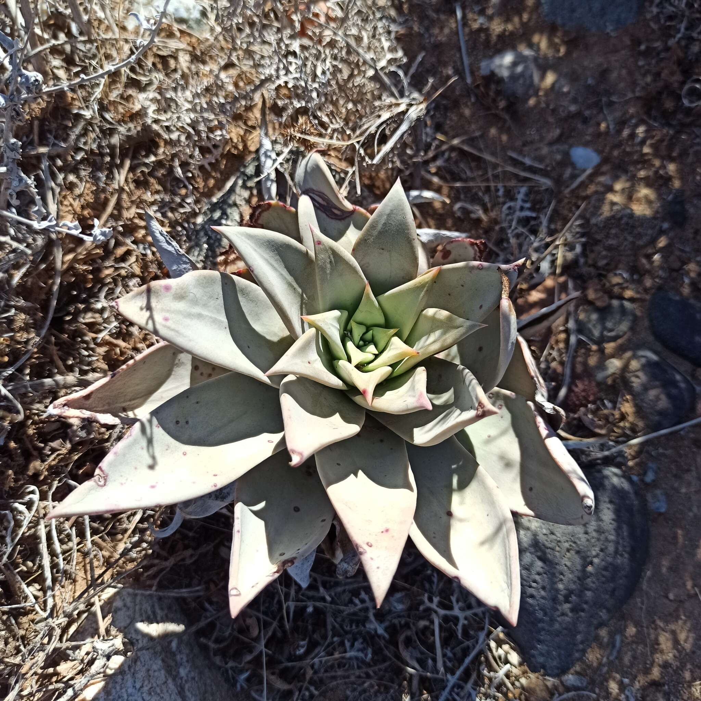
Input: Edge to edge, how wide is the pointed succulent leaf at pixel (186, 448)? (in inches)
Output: Roughly 1.7 in.
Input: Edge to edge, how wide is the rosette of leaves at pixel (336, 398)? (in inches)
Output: Roughly 8.5 in.
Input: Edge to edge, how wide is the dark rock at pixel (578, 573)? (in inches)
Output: Roughly 2.6 in.
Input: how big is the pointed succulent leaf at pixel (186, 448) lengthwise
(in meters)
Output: Roughly 0.108 m.
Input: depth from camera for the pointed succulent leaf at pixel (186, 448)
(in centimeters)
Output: Roughly 29.6 cm.
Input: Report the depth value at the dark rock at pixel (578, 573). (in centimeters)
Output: Roughly 36.8 cm.
